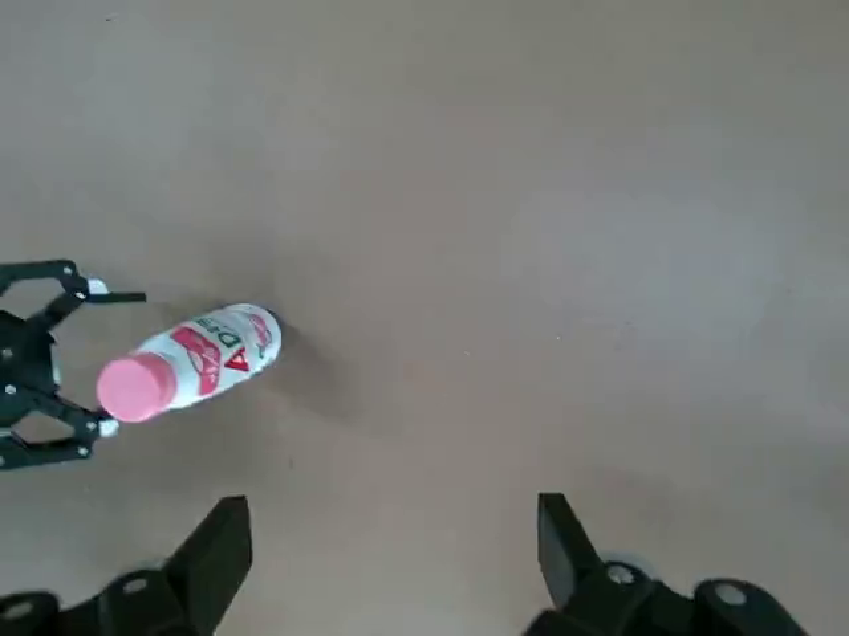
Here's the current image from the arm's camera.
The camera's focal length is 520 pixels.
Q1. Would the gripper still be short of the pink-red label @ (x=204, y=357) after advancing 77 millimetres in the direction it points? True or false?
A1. True

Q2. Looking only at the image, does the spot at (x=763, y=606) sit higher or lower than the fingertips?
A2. In the image, the spot at (x=763, y=606) appears lower than the fingertips.

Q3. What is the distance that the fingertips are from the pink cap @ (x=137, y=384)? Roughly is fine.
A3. Distance is 22 centimetres.

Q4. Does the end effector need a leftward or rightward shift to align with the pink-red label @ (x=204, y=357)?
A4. Confirmed: left.

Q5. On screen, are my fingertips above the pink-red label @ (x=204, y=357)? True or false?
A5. False.

